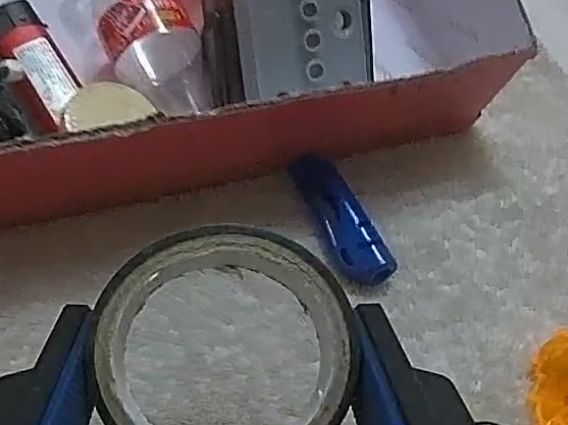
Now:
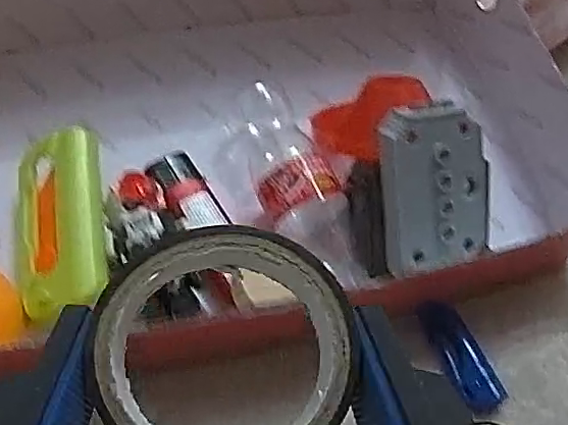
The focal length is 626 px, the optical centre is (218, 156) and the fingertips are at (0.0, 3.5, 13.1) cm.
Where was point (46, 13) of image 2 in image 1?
out of view
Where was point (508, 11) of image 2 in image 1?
out of view
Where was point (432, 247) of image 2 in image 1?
[297, 84]
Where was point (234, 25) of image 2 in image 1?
out of view
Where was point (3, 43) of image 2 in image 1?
out of view
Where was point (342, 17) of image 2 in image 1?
out of view
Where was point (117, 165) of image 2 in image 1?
out of view
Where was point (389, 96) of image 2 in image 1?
out of view
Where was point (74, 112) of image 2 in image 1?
out of view
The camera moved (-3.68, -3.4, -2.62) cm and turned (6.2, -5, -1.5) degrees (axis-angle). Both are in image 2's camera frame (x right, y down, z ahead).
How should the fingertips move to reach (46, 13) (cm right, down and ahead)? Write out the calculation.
Same point in image 1: out of view, so can't triangulate
Estimated depth ≈ 28.1 cm
Right of the camera ≈ -8.1 cm
Down from the camera ≈ -6.7 cm
From the fingertips = (right, down, depth) − fingertips = (-8.1, -6.7, 28.1) − (0.0, 3.5, 13.1) = (-8.1, -10.2, 15.0) cm
Between the fingers? no
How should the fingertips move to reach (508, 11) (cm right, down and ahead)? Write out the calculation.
Same point in image 1: out of view, so can't triangulate
Estimated depth ≈ 27.8 cm
Right of the camera ≈ 14.2 cm
Down from the camera ≈ -7.1 cm
From the fingertips = (right, down, depth) − fingertips = (14.2, -7.1, 27.8) − (0.0, 3.5, 13.1) = (14.2, -10.6, 14.7) cm
Between the fingers? no
